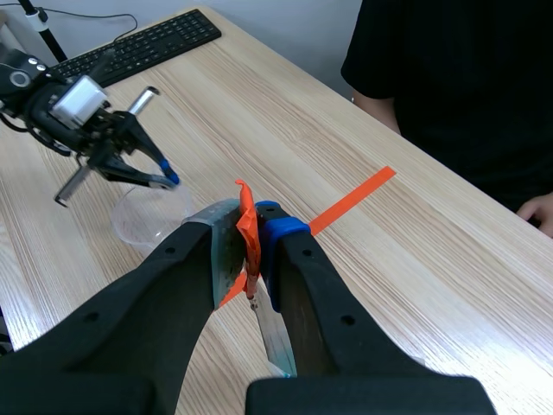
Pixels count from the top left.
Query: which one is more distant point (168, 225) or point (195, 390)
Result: point (168, 225)
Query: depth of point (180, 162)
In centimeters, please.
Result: 55.0
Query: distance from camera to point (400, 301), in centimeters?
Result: 40.4
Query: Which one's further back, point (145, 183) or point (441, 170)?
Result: point (441, 170)
